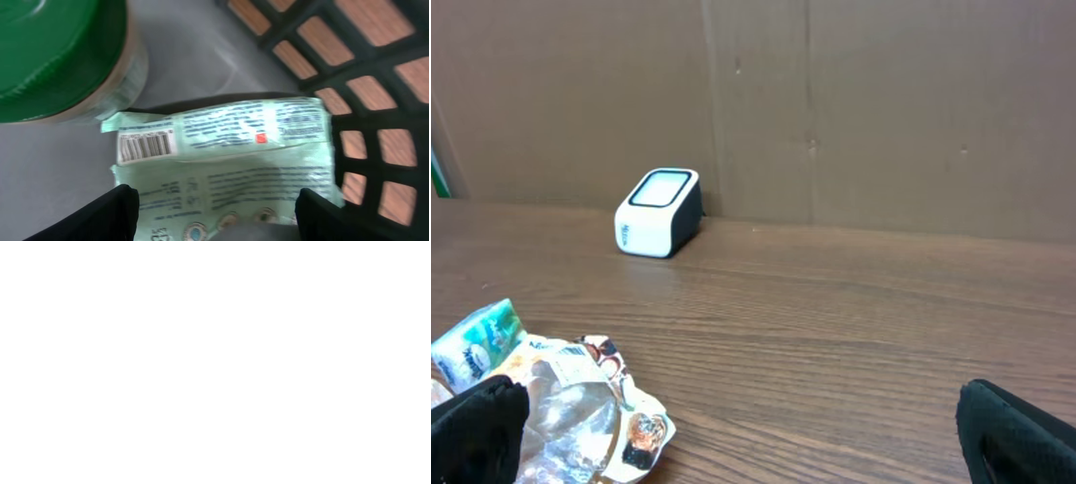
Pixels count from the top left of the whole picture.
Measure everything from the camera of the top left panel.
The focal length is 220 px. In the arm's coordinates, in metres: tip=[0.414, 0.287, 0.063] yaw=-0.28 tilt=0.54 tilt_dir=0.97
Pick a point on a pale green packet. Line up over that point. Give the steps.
Pale green packet: pixel (221, 144)
Going straight down, the gripper lands at: (208, 188)
Error right in the image ≈ 0.006 m
Error up in the image ≈ 0.023 m
Image right, in the arm's axes = (cos(yaw), sin(yaw)) = (cos(-0.28), sin(-0.28)) = (0.961, -0.276)
Image up, in the arm's axes = (-sin(yaw), cos(yaw)) = (0.276, 0.961)
Move = error right × image right + error up × image up = 0.006 × (0.961, -0.276) + 0.023 × (0.276, 0.961) = (0.012, 0.020) m
Target = tip + move = (0.414, 0.287) + (0.012, 0.020) = (0.426, 0.307) m
Length of the move = √(0.012² + 0.020²) = 0.023 m
Lined up before the move (within 0.02 m)? 0.023 ≥ 0.02, so no
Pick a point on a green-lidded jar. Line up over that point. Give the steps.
Green-lidded jar: pixel (60, 54)
Going straight down, the gripper lands at: (208, 188)
Error right in the image ≈ -0.042 m
Error up in the image ≈ 0.046 m
Image right, in the arm's axes = (cos(yaw), sin(yaw)) = (cos(-0.28), sin(-0.28)) = (0.961, -0.276)
Image up, in the arm's axes = (-sin(yaw), cos(yaw)) = (0.276, 0.961)
Move = error right × image right + error up × image up = -0.042 × (0.961, -0.276) + 0.046 × (0.276, 0.961) = (-0.028, 0.056) m
Target = tip + move = (0.414, 0.287) + (-0.028, 0.056) = (0.386, 0.343) m
Length of the move = √((-0.028)² + 0.056²) = 0.063 m
Lined up before the move (within 0.02 m)? 0.063 ≥ 0.02, so no
